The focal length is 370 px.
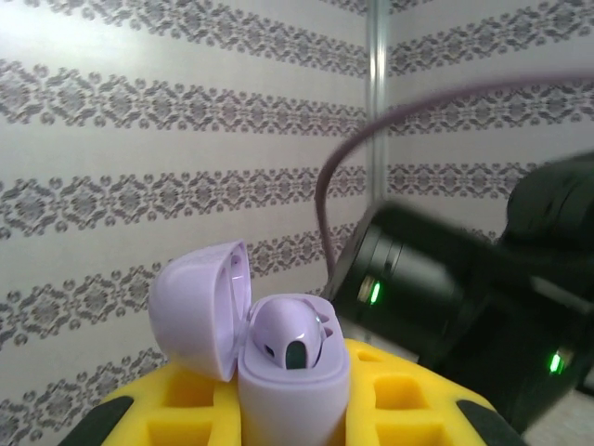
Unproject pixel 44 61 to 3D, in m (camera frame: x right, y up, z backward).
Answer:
(-0.300, 0.199, -0.439)

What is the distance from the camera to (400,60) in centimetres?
81.7

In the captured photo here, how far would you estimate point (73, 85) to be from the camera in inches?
18.20

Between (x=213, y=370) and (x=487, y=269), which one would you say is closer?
(x=213, y=370)

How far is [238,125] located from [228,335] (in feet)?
1.981

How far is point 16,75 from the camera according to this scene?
42.3 cm

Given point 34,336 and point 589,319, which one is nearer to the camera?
point 589,319

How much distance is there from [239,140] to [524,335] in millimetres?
556

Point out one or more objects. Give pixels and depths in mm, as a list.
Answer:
- open lilac plastic charging case (295, 385): 59 mm

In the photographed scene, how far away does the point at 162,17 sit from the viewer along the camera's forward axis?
529 mm

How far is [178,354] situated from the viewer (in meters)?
0.063

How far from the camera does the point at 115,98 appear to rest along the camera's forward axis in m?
0.497

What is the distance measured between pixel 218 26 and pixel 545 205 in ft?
1.892

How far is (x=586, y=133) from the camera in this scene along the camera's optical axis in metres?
0.594

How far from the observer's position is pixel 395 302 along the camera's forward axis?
16.2 cm

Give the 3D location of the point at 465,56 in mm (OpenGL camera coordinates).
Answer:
(345, 335, -715)

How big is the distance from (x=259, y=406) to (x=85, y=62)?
1.777ft

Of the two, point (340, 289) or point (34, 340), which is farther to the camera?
point (34, 340)
